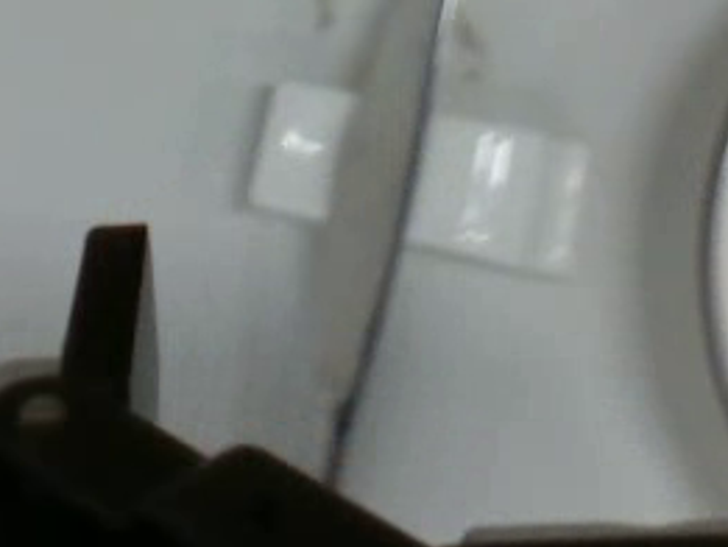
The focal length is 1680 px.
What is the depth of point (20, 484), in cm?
12.8
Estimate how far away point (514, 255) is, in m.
0.371
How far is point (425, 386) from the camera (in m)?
0.383
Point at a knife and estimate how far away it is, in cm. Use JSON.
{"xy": [358, 258], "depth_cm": 38.7}
